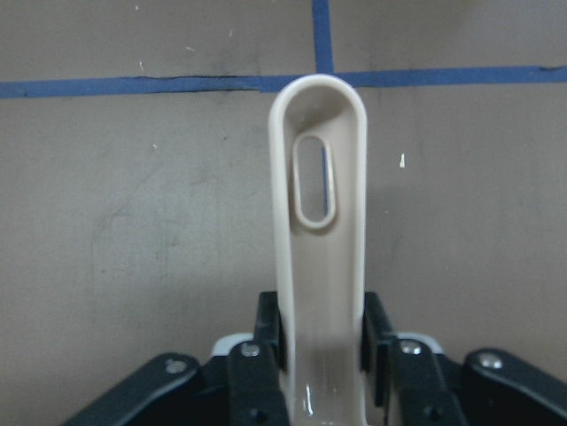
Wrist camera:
Taking depth into account, the spot at x=23, y=411 and the spot at x=330, y=379 are 16.5 cm apart.
The distance between the camera and the spot at x=258, y=202 comes out to 22.3 cm.
The spot at x=361, y=281 lies at roughly 14.1 cm from the camera.
